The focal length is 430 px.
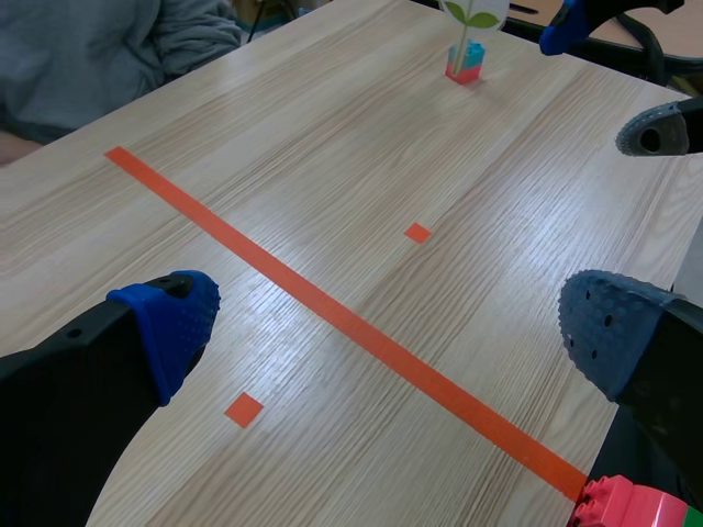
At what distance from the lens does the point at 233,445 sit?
291 millimetres

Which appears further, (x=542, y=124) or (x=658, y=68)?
(x=658, y=68)

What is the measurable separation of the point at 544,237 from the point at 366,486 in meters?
0.275

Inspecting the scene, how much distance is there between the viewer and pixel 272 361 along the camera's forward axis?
1.075 feet

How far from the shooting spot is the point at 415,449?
0.291 metres

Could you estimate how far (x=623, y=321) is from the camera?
0.284 feet

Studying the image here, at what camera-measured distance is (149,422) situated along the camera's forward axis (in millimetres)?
300

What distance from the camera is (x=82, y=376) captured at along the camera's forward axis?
71 mm

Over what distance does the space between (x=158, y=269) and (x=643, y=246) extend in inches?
17.47

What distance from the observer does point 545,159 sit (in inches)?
18.67

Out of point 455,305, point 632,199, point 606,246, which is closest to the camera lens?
point 455,305

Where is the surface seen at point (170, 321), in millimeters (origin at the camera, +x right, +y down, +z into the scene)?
(-40, 10, 92)

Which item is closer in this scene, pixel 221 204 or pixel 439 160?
pixel 221 204

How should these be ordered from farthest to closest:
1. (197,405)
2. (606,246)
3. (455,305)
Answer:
(606,246) → (455,305) → (197,405)

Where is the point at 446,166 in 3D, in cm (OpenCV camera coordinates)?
(9.8, -11.5, 46.5)

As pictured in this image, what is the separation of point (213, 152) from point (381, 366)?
0.308m

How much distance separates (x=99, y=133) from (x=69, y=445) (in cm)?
52.4

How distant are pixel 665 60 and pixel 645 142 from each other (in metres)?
0.571

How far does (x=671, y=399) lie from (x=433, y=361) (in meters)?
0.256

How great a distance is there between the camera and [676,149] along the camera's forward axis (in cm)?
20.2

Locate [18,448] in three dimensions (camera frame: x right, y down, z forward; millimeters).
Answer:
(-48, 25, 60)

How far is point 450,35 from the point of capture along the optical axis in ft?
2.106

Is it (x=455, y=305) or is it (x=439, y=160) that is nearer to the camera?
(x=455, y=305)
